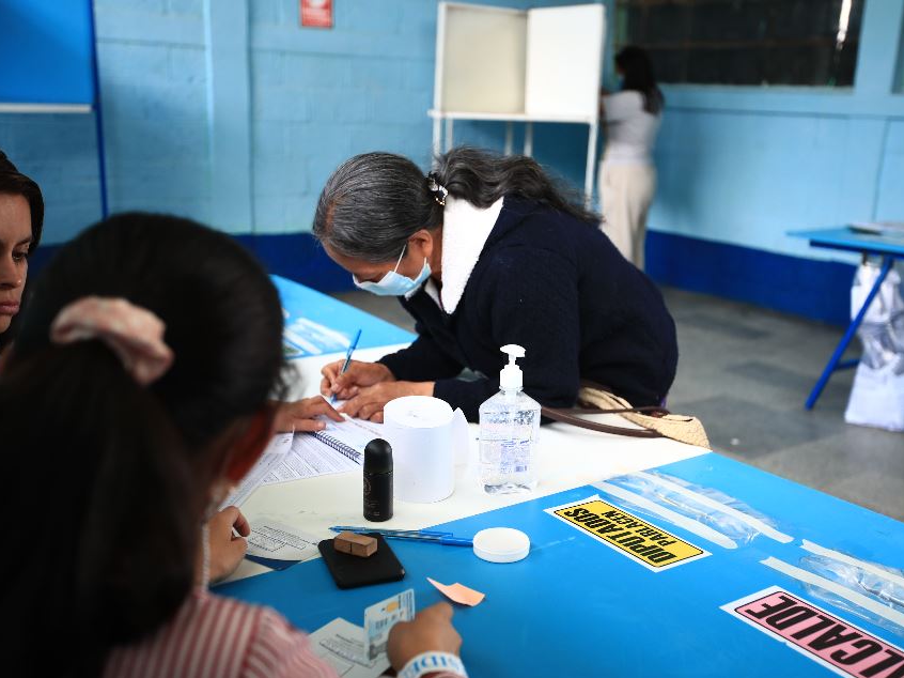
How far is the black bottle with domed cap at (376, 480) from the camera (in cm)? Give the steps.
Opposite edges: (378, 438), (377, 522)
Physical size ≈ 10.8 cm
Size in pixels = sqrt((378 - 377)^2 + (522 - 438)^2) = 84 px
Focal length ≈ 840 px
Depth = focal length * physical size / size in pixels = 840 * 10.8 / 84 = 108.0 cm
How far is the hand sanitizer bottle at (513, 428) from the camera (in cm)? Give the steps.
Opposite edges: (509, 344), (509, 494)
Physical size ≈ 21.2 cm
Size in pixels = 494 - 344 = 150 px
Depth = focal length * physical size / size in pixels = 840 * 21.2 / 150 = 118.7 cm
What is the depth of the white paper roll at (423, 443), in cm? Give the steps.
Opposite edges: (417, 395), (421, 503)
Physical size ≈ 14.6 cm
Size in pixels = sqrt((421 - 417)^2 + (503 - 395)^2) = 108 px
Depth = focal length * physical size / size in pixels = 840 * 14.6 / 108 = 113.6 cm
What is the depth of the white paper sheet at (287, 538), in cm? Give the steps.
Opposite edges: (248, 537), (318, 548)
Physical size ≈ 8.7 cm
Size in pixels = sqrt((318 - 248)^2 + (548 - 537)^2) = 71 px
Depth = focal length * physical size / size in pixels = 840 * 8.7 / 71 = 102.9 cm
